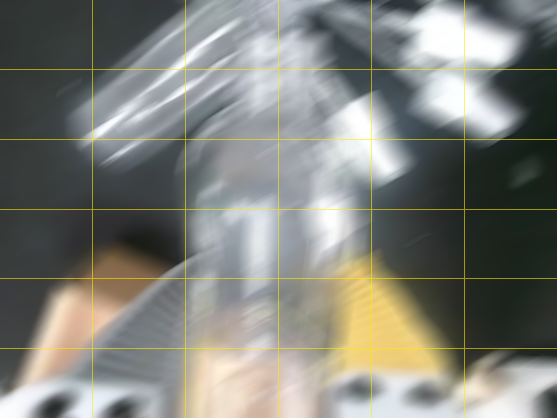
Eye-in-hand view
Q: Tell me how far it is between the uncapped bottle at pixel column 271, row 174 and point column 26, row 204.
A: 203 millimetres
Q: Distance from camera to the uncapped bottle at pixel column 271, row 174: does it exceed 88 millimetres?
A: yes
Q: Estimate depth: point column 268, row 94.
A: 113 millimetres
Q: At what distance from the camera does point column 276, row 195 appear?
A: 115 millimetres
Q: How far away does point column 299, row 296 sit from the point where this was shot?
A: 124 millimetres
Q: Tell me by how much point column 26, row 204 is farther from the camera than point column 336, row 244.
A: 122 millimetres
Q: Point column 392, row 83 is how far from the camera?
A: 200 millimetres
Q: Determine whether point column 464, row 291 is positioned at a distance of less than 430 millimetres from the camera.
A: yes
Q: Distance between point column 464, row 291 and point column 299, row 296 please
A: 157 millimetres
